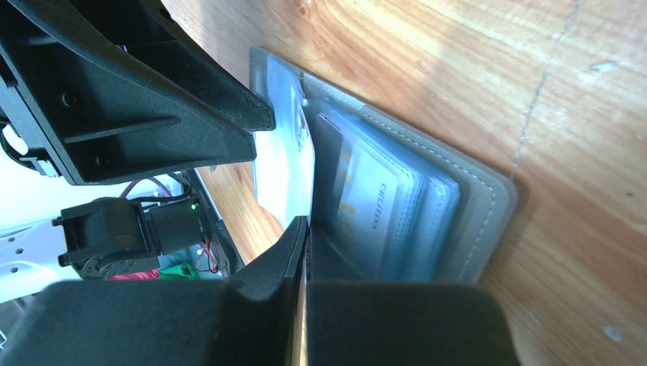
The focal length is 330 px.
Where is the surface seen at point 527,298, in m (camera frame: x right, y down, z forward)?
(0.055, 0.031, 0.086)

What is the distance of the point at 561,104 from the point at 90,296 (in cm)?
8.7

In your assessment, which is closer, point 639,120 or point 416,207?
point 639,120

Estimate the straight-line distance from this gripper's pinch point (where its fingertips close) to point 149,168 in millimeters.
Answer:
79

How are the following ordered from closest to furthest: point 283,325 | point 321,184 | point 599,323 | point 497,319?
point 497,319
point 283,325
point 599,323
point 321,184

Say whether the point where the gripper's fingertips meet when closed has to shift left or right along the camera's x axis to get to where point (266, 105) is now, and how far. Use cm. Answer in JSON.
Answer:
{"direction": "left", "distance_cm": 2.4}

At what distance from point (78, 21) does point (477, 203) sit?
6.18 inches

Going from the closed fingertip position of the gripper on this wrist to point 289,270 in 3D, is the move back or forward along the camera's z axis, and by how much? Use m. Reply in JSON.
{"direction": "back", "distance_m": 0.063}

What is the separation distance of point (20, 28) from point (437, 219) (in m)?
0.163

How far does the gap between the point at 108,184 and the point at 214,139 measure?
55 mm

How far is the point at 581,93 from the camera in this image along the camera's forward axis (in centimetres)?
6.5

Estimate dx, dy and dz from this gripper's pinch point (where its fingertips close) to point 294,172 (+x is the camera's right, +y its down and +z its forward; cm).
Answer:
(-0.8, -2.4, 2.1)

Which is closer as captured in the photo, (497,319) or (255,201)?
(497,319)

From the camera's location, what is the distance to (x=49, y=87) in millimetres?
132

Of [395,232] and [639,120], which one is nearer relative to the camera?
[639,120]

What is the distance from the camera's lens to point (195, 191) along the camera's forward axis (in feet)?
1.417

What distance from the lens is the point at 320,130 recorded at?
135 millimetres

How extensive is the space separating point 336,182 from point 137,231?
12.78 inches

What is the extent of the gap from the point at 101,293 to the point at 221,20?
228 millimetres

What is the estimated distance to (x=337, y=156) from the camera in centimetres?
12.6

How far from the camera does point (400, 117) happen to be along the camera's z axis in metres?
0.108

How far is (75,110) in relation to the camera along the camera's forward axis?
0.465ft

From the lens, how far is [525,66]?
0.237 feet

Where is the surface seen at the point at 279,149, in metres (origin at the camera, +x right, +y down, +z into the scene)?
(-0.023, -0.018, 0.184)

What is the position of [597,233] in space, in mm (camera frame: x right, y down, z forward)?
(59, 11, 69)

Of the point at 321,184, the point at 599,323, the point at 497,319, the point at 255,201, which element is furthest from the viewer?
the point at 255,201

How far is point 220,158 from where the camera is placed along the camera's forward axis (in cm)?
15.3
